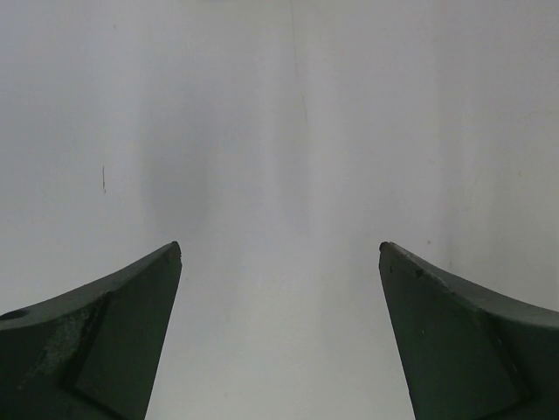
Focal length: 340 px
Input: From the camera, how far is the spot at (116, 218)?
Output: 32 cm
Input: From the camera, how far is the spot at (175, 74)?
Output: 33 cm
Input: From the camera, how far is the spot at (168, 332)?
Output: 33 cm
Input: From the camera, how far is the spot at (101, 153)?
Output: 32 cm
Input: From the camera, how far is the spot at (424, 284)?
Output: 10 cm
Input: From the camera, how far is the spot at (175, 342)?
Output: 33 cm
